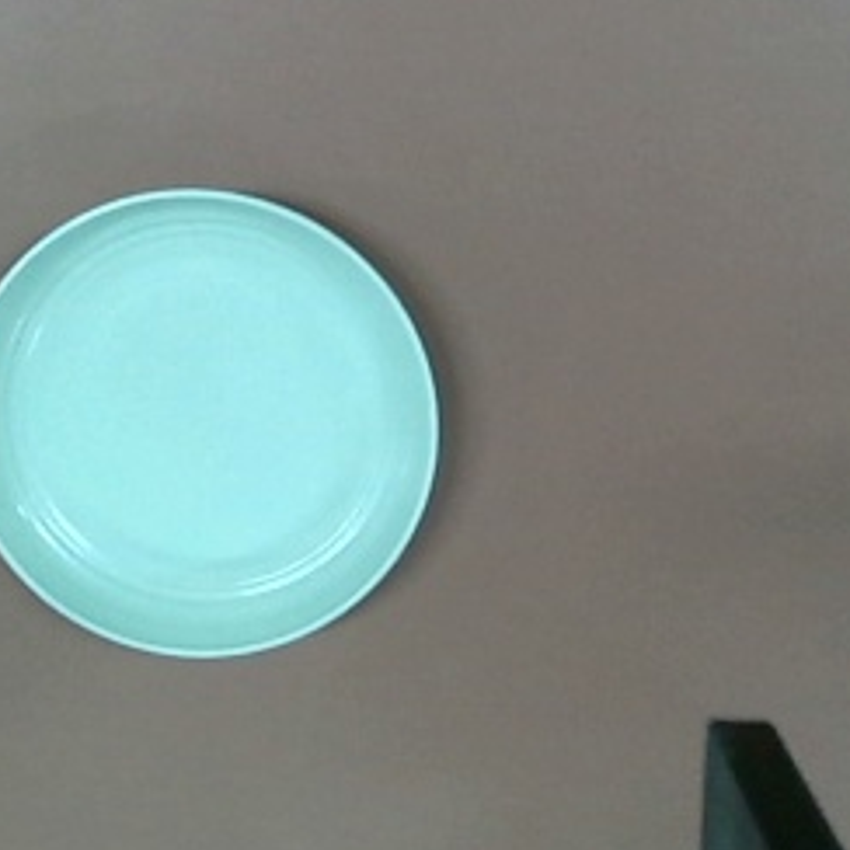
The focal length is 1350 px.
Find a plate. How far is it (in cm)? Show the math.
Pixel: (196, 377)
Opposite edges: (196, 193), (196, 656)
Apparent size = 656 - 193 = 463 px
Real size: about 20.0 cm
Depth = focal length * real size / apparent size = 1350 * 20.0 / 463 = 58.3 cm
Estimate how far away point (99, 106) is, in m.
0.561
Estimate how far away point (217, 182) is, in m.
0.565
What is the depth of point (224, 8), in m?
0.553
